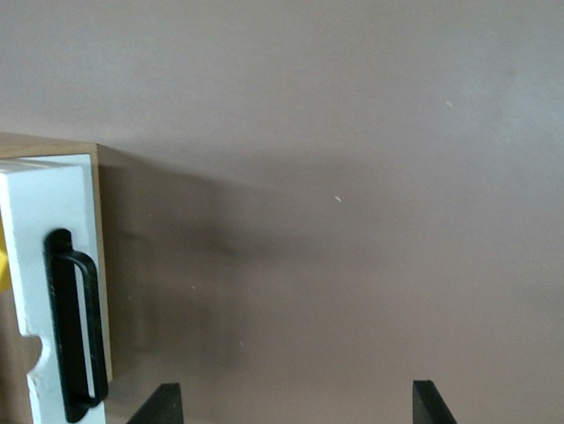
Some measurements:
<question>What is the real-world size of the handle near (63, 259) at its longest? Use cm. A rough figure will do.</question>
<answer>Best guess, 18 centimetres.</answer>
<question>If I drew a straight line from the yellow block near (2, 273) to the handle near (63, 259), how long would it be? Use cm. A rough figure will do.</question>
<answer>I get 7 centimetres.</answer>
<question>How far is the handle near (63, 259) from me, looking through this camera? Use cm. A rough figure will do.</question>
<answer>The handle near (63, 259) sits about 35 centimetres away.</answer>
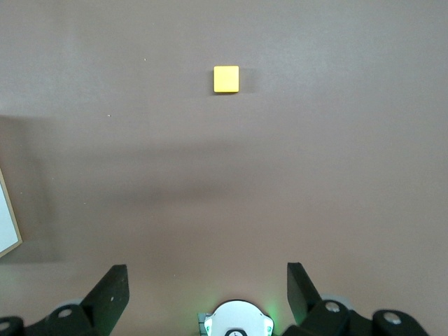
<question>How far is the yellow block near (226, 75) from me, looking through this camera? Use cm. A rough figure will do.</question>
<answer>The yellow block near (226, 75) sits about 55 centimetres away.</answer>
